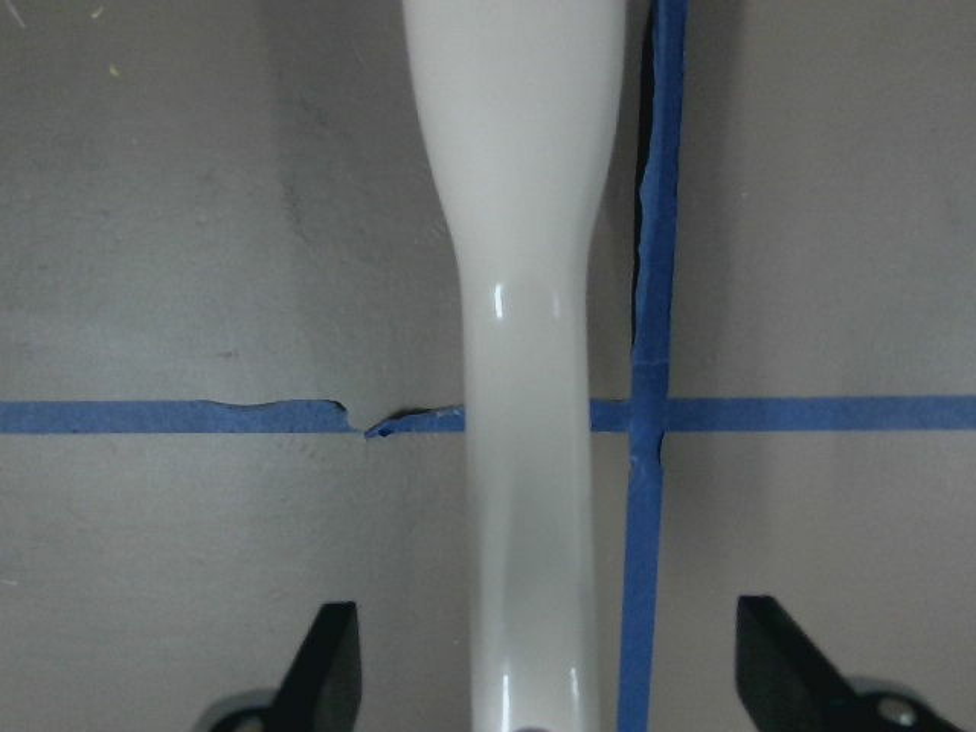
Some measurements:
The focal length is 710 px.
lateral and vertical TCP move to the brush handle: Left by 0.8 centimetres; up by 11.0 centimetres.
